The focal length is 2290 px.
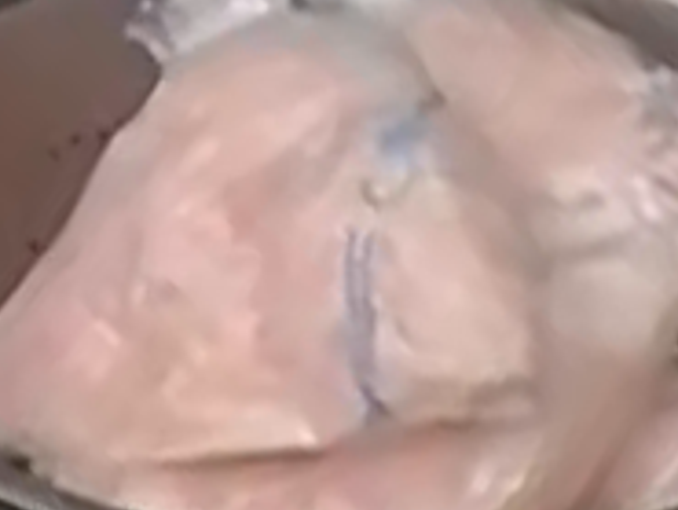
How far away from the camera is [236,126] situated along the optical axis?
655 millimetres

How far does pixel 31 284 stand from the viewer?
0.708 m

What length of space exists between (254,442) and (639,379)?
106 millimetres

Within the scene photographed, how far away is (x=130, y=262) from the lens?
26.35 inches

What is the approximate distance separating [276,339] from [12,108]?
156 mm

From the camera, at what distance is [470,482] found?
1.962ft

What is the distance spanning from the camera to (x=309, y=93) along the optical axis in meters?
0.651

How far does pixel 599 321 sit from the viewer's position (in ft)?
2.038

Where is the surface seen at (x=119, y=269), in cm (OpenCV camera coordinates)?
(-6.5, 0.4, 67.1)

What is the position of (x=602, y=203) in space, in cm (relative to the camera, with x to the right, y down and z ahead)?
(8.0, -1.6, 71.0)

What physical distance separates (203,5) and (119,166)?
0.209 ft

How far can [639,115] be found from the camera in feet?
2.356

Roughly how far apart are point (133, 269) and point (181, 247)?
0.070 ft

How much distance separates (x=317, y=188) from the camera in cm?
62.2

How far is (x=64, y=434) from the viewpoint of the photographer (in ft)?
2.194

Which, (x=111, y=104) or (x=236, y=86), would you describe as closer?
(x=236, y=86)

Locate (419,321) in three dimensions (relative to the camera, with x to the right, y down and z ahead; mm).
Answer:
(20, 17, 582)

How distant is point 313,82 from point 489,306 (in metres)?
0.111
